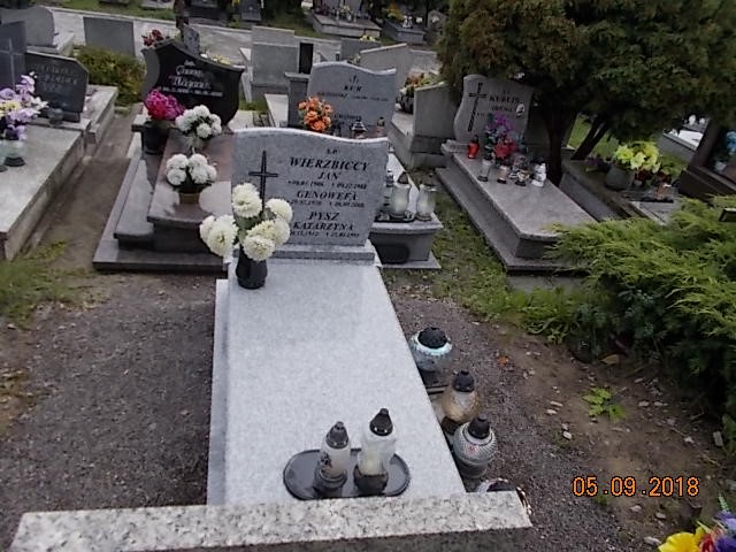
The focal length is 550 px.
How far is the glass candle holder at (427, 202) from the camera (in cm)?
353.6
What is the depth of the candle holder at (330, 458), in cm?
158.1
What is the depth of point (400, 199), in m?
3.194
